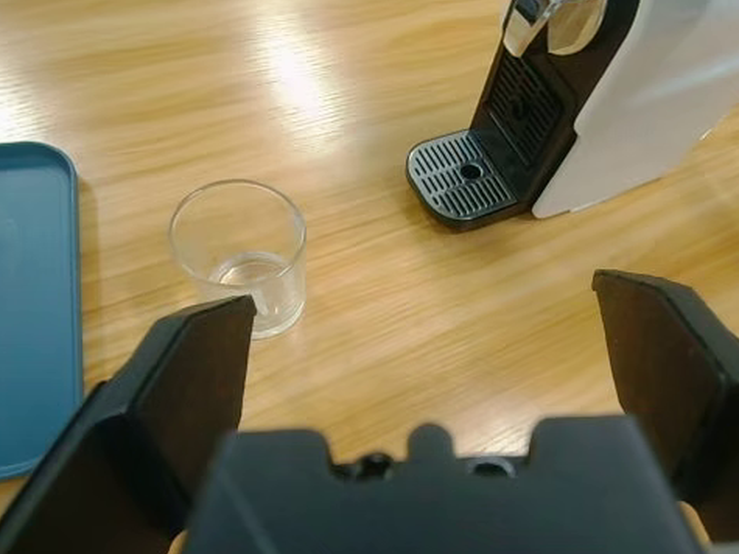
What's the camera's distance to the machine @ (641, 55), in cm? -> 26.4 cm.
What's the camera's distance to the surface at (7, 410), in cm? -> 28.3 cm.
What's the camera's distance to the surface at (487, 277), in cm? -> 37.1 cm.
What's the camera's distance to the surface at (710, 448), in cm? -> 7.3 cm.
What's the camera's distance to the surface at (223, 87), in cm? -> 43.6 cm.
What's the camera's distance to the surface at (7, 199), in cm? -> 35.3 cm.
